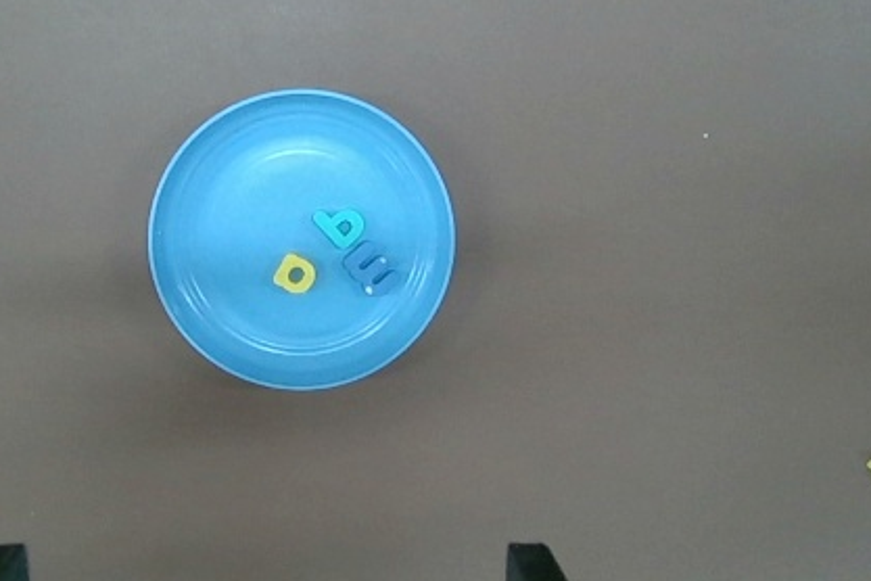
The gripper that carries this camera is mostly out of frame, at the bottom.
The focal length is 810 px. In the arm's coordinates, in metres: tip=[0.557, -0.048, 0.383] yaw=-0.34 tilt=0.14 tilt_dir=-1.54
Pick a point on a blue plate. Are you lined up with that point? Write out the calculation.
Blue plate: pixel (303, 220)
Spot straight below the gripper: (275, 221)
Error right in the picture ≈ 0.019 m
Error up in the picture ≈ 0.001 m
Picture right, in the arm's axes = (cos(yaw), sin(yaw)) = (cos(-0.34), sin(-0.34)) = (0.943, -0.333)
Picture up, in the arm's axes = (-sin(yaw), cos(yaw)) = (0.333, 0.943)
Move = error right · picture right + error up · picture up = 0.019 · (0.943, -0.333) + 0.001 · (0.333, 0.943) = (0.018, -0.005) m
Target = tip + move = (0.557, -0.048) + (0.018, -0.005) = (0.575, -0.053) m
Distance to move = √(0.018² + (-0.005)²) = 0.019 m
Lined up (within 0.02 m)? 0.019 < 0.02, so yes
